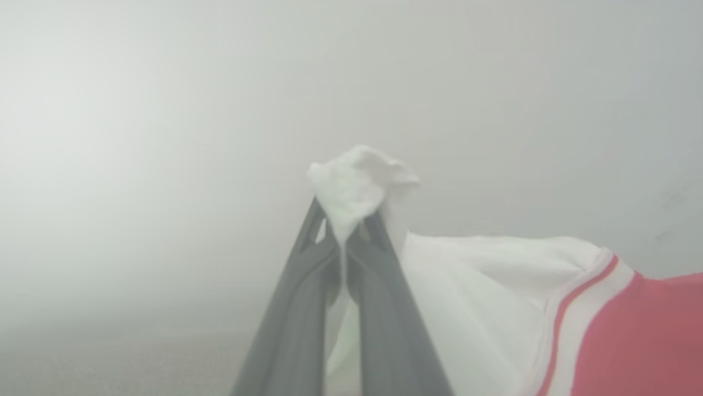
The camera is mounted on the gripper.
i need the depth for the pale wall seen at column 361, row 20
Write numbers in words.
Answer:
four hundred thirty-six millimetres
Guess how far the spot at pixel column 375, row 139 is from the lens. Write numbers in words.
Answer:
five hundred nine millimetres
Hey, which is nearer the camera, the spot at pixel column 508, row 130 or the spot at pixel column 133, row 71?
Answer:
the spot at pixel column 133, row 71
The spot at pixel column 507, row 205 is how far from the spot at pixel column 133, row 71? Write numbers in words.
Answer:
five hundred sixty-one millimetres
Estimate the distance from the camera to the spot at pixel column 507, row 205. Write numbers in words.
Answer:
five hundred eighty-three millimetres
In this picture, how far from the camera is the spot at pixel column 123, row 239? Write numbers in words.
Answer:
five hundred forty-five millimetres
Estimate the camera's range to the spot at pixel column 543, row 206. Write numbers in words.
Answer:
five hundred ninety-one millimetres
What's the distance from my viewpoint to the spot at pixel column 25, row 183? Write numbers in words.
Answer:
four hundred ninety-three millimetres
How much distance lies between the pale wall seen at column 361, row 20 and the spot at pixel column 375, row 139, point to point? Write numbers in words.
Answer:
one hundred fifty-eight millimetres
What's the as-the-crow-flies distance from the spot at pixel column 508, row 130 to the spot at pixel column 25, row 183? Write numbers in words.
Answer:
six hundred seventy-seven millimetres
